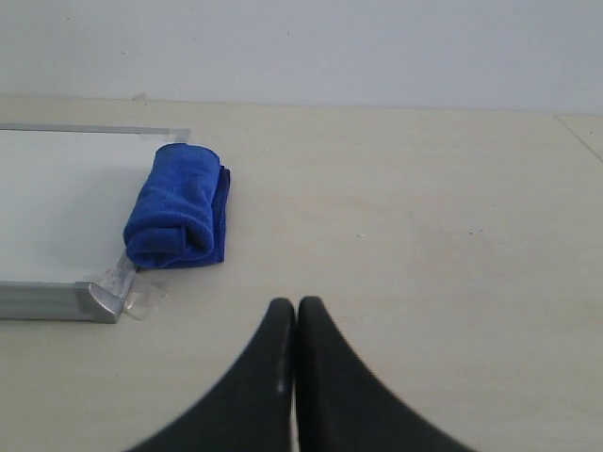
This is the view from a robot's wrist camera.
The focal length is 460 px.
So how far away from us is the blue cloth @ (177, 208) in this picture? Roughly is fine. Don't use digits.

three hundred eighty-four millimetres

ok so point (402, 275) and point (172, 84), which one is further away from the camera in this shot

point (172, 84)

Point (402, 275) from the blue cloth @ (177, 208), distance? Roughly is fine. Don't use digits.

one hundred ninety-five millimetres

which is deeper point (102, 245) or point (266, 52)

point (266, 52)

Farther one, point (209, 361) or point (535, 233)?

point (535, 233)

